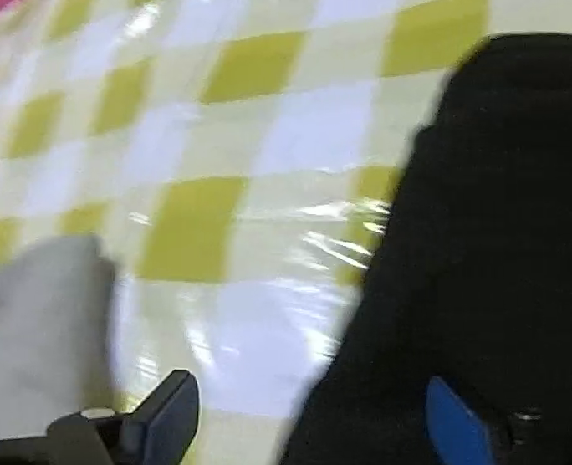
Q1. Between the spot at (252,124) and the spot at (1,214), which is further from where the shot was taken?
A1. spot at (1,214)

Q2. Between the spot at (138,335) and the spot at (16,86), which is further from where the shot was taken?
A2. spot at (16,86)

Q3. Between the spot at (51,156) and the spot at (50,381), which is further from where the shot was taken?
A3. spot at (51,156)

Q4. Estimate the camera's range to the spot at (455,22). I need it in centimetres. Just the number.
A4. 29.7

